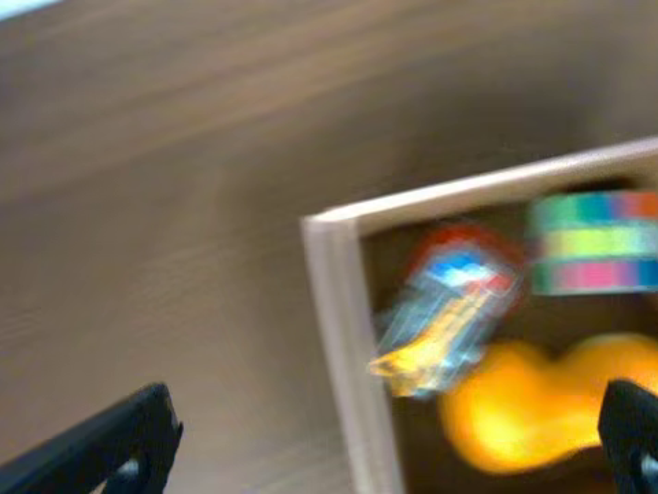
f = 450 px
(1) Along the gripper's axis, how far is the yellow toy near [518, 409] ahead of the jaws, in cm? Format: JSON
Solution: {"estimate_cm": 10.2}
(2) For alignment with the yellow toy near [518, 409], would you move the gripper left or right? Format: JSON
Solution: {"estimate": "right"}
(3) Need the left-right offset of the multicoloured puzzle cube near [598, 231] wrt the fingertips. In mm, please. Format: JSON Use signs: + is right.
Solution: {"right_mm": 117}
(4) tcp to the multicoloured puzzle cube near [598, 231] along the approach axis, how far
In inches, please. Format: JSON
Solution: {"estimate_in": 6.4}
